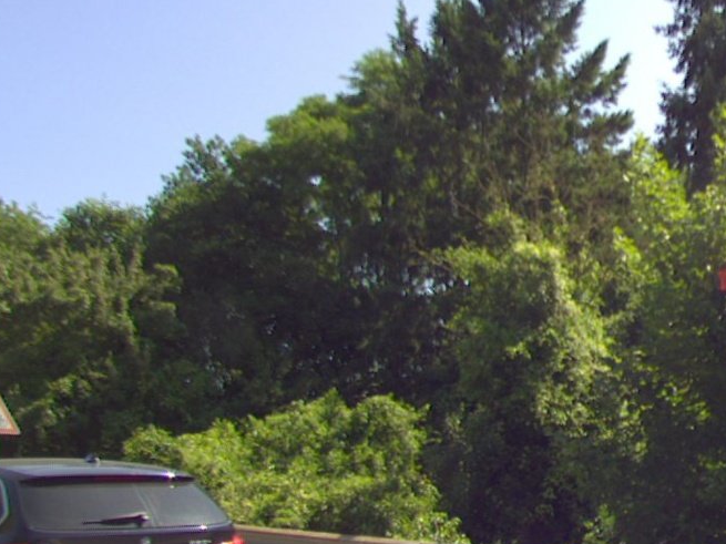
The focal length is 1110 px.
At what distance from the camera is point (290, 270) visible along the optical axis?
3885cm

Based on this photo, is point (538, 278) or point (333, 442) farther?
point (333, 442)

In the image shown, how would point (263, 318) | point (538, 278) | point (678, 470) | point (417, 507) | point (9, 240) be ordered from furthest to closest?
point (9, 240) > point (263, 318) > point (538, 278) > point (417, 507) > point (678, 470)

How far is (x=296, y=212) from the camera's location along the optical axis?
44118mm

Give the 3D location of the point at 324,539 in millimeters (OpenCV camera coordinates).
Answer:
(-224, 1495, 6474)

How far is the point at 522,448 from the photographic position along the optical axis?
20045 mm

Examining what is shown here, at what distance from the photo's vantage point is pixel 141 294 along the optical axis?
35933mm

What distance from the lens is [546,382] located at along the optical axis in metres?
19.9

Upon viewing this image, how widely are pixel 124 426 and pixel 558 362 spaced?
17.4 metres

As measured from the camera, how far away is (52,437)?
110ft

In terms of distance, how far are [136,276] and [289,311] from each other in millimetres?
4774

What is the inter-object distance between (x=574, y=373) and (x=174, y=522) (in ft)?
48.9

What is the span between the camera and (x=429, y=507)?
17289mm

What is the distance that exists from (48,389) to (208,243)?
1022 cm

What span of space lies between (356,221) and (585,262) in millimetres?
20747

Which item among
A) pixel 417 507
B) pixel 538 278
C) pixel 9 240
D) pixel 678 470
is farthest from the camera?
pixel 9 240

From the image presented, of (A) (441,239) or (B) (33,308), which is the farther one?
(A) (441,239)

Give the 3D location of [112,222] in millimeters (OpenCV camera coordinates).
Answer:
(-9175, -1670, 46050)

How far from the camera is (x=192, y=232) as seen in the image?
41369 millimetres

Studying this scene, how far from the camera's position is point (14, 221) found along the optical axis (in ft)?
149

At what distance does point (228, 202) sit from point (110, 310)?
7937 millimetres

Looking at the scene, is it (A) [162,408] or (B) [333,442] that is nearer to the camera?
(B) [333,442]

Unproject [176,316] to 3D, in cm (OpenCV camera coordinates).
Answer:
(-609, 158, 4024)
